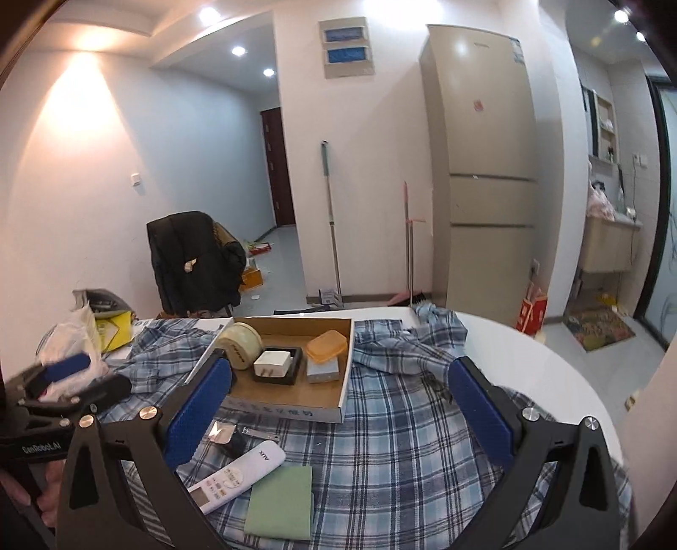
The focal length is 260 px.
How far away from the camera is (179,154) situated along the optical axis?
199.3 cm

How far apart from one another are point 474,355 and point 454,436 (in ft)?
0.553

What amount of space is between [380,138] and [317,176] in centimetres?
48.0

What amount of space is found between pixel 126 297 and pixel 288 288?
55.79 inches

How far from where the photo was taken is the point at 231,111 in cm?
282.8

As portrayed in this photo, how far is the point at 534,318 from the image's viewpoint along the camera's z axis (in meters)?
1.280

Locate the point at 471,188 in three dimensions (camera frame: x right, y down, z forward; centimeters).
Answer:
(64.5, -44.9, 107.0)

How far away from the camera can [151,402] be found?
326 mm

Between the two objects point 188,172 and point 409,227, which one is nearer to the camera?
point 409,227

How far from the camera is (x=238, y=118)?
303.2 centimetres

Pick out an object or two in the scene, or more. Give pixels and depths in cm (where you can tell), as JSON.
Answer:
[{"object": "white round table", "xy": [563, 381]}, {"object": "shallow cardboard box", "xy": [345, 381], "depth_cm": 31.9}, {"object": "tape roll", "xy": [241, 345], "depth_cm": 37.2}, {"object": "white remote", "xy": [237, 474], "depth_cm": 21.9}, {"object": "plaid cloth", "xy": [402, 444], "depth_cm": 26.2}, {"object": "yellow box", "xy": [112, 332]}]

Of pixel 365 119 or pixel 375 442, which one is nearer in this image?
pixel 375 442

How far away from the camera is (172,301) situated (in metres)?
1.477

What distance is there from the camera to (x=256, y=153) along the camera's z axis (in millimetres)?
3689

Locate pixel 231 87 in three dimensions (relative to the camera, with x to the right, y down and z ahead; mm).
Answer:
(-1512, -2784, 2704)

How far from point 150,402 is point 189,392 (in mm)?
400

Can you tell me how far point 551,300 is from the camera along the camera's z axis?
130.0 centimetres

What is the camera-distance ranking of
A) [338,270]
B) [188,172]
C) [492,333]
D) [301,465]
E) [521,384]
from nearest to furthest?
1. [301,465]
2. [521,384]
3. [492,333]
4. [338,270]
5. [188,172]
